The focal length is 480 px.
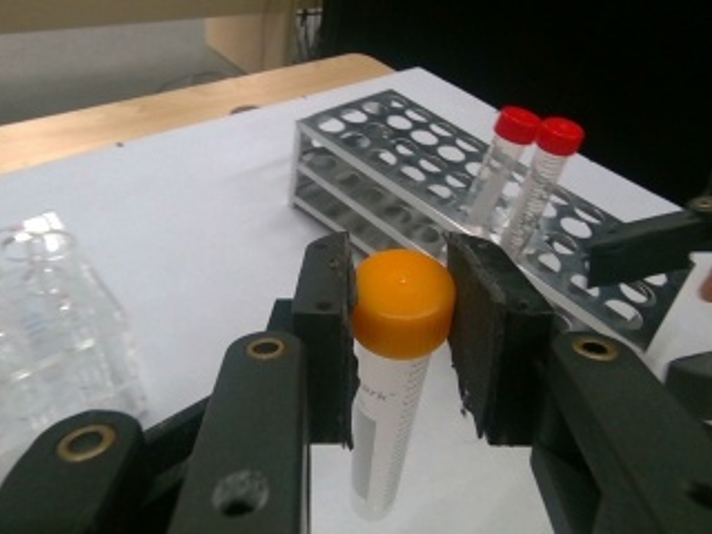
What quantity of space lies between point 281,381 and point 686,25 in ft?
3.547

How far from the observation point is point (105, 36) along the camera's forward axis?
2.040 m

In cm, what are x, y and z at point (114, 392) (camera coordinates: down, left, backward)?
(5.7, 11.0, -21.8)

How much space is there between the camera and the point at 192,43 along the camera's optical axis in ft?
7.062

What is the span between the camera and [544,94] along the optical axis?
109.6 centimetres

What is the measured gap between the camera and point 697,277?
1.326 feet

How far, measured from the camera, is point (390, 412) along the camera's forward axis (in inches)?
5.24

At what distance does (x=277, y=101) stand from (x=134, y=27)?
206.7cm

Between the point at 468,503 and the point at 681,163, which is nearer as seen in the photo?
the point at 468,503

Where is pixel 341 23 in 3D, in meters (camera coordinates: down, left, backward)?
(-0.718, 0.043, -1.419)

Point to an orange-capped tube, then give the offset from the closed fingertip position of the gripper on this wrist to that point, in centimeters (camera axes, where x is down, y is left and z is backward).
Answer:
(390, 379), offset (2.4, 0.0, -0.3)

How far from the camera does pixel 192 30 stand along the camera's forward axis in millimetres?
2255

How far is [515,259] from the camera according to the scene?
25.8 centimetres

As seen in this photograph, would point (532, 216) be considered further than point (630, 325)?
Yes

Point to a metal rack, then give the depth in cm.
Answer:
[412,181], 29.6 cm

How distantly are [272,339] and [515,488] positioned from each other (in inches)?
8.63

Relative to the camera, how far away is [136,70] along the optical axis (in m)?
1.881

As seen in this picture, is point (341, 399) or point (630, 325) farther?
point (630, 325)

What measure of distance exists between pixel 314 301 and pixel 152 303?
0.233 metres
